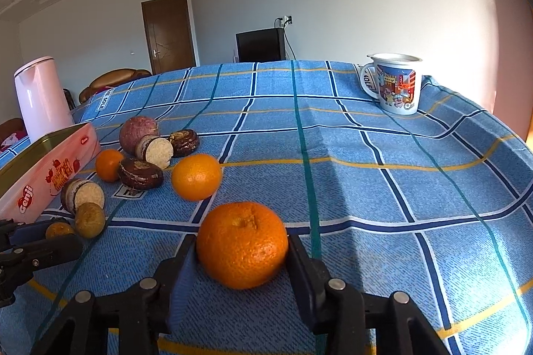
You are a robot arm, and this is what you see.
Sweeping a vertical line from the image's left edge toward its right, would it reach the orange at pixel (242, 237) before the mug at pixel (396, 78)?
yes
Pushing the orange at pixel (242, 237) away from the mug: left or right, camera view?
left
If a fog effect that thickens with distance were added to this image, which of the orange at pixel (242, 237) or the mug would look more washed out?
the mug
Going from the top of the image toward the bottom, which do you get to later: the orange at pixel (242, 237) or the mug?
the orange
